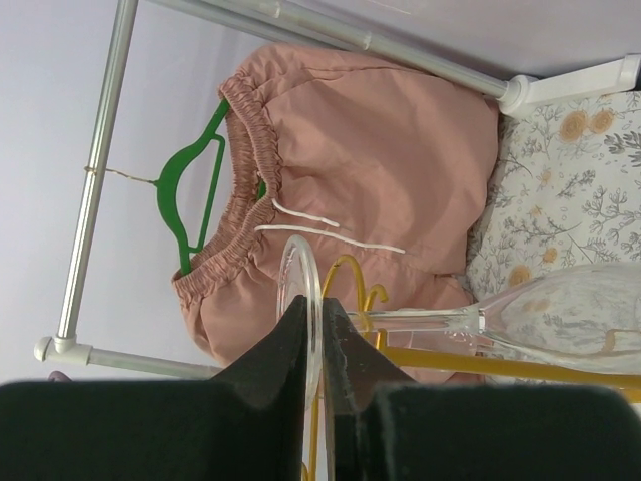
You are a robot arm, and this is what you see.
Q: I'd like the distance from the camera to point (523, 266). Tell me briefly.
A: Along the camera's viewing axis, point (523, 266) is 56.4 cm out.
Q: Point (485, 73) or point (393, 26): which one is farther away from the camera? Tell me briefly.
A: Of point (485, 73) and point (393, 26), the more distant from the viewpoint is point (485, 73).
Q: Compute the depth of point (165, 329) in camera coordinates. Tell me briefly.
A: From the lens, point (165, 329) is about 76.9 cm away.
